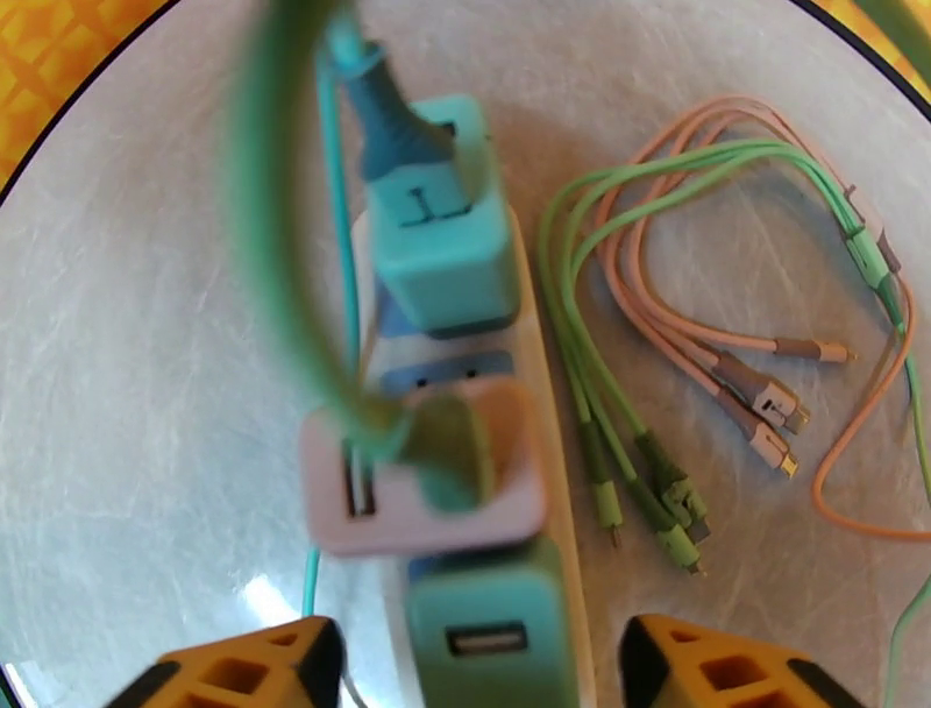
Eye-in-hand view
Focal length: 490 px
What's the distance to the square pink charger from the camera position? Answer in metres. 0.071 meters
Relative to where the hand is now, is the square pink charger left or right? left
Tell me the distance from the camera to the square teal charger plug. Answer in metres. 0.069 meters
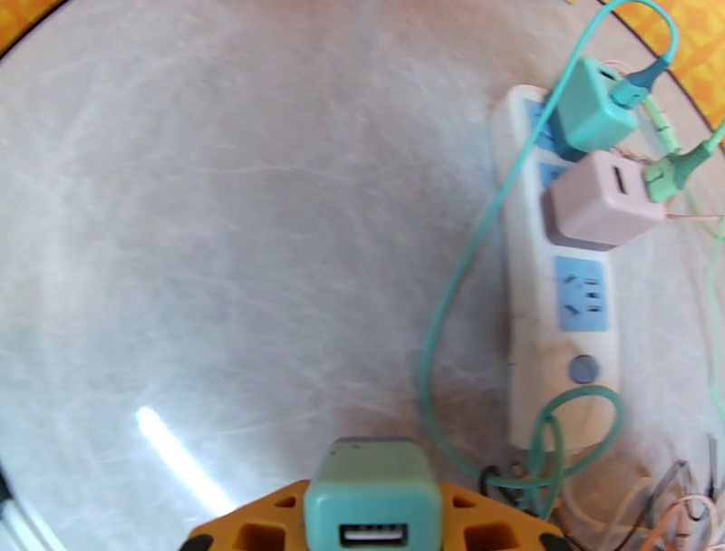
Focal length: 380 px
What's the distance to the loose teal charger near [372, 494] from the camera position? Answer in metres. 0.061 meters
